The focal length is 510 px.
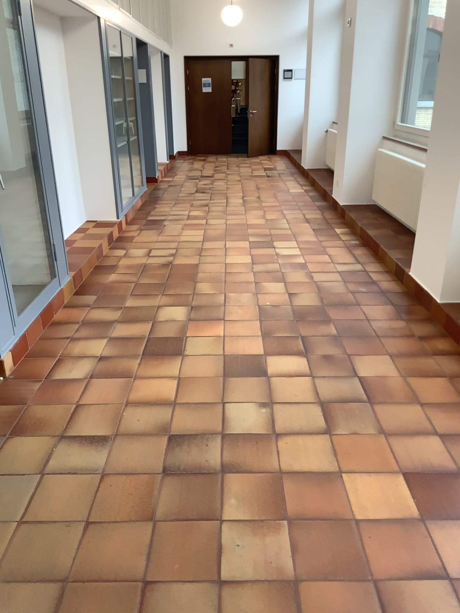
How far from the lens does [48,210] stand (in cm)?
366

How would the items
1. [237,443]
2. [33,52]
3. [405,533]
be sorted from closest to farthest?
1. [405,533]
2. [237,443]
3. [33,52]

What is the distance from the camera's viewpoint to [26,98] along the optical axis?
11.1 ft

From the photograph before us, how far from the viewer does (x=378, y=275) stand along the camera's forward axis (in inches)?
170

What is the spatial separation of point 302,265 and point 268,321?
3.98ft

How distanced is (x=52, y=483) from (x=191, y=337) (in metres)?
1.39

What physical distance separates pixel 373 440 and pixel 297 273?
89.1 inches

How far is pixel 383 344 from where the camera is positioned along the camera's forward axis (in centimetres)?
317

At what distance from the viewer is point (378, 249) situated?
4980 millimetres

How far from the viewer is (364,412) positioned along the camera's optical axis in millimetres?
2506

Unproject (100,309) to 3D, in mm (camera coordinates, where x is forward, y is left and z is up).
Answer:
(3695, 933, -66)

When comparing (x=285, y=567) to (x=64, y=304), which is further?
(x=64, y=304)

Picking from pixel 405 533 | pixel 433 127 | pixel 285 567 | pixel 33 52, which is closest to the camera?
pixel 285 567

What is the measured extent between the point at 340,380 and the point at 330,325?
2.32 ft

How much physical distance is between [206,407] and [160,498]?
639 mm

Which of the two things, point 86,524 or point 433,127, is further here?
point 433,127

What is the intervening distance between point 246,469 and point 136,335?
1433 millimetres

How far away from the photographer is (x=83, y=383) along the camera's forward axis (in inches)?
109

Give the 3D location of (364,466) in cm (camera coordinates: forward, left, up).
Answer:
(214, -57, -70)

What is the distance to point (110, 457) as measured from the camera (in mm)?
2197

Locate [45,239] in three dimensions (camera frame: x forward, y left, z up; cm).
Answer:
(374, 135, 44)

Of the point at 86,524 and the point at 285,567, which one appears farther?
the point at 86,524

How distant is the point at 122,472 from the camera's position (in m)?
2.12
